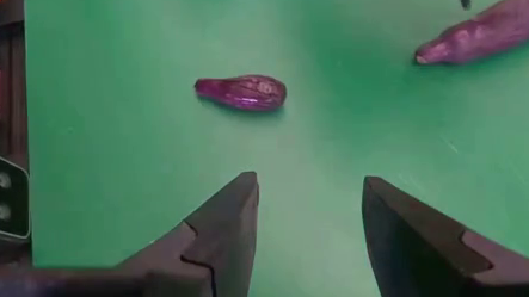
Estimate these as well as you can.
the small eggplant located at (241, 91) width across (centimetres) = 2.2
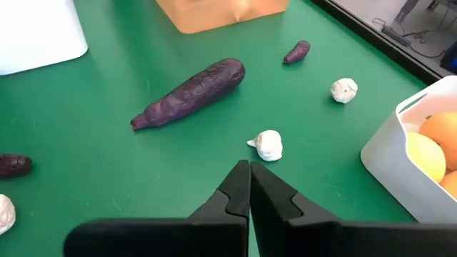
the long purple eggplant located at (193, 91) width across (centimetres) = 3.7
